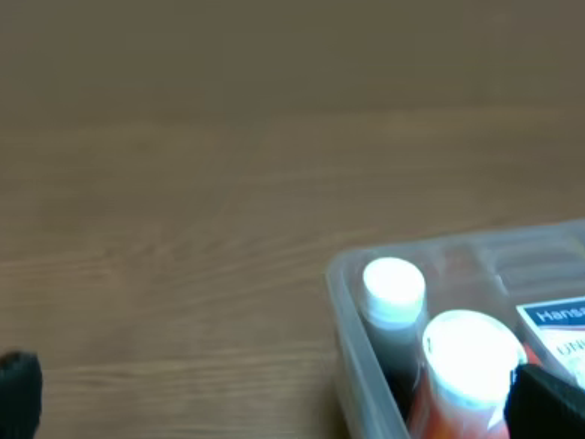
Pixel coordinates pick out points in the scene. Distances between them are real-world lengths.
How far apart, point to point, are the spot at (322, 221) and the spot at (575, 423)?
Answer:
approx. 0.380 m
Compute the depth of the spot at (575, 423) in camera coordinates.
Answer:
approx. 0.077 m
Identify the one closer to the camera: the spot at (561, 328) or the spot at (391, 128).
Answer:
the spot at (561, 328)
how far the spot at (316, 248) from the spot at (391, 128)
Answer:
approx. 0.254 m
